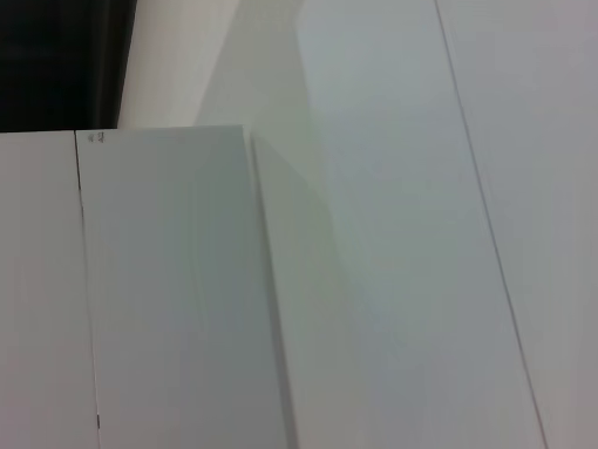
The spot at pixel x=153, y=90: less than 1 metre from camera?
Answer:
no
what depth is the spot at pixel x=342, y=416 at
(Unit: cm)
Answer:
~103.6 centimetres
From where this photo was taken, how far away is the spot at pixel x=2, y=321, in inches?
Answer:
~52.1 inches
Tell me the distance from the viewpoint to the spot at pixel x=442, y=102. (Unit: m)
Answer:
~0.719 metres
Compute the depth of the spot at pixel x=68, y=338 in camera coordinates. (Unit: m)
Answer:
~1.328 metres
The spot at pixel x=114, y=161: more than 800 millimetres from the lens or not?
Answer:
yes
